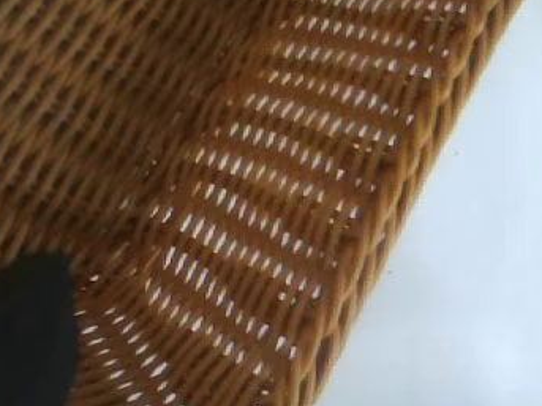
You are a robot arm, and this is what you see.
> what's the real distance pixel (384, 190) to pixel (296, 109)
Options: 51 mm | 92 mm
51 mm
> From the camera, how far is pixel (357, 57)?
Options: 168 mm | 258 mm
258 mm
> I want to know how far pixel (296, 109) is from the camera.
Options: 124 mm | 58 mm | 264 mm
264 mm
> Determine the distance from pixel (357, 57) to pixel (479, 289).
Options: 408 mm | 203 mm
203 mm
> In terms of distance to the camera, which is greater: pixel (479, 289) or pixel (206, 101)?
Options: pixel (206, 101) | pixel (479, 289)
pixel (479, 289)
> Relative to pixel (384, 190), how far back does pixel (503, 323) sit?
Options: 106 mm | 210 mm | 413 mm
210 mm
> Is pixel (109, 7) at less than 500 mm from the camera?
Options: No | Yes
Yes
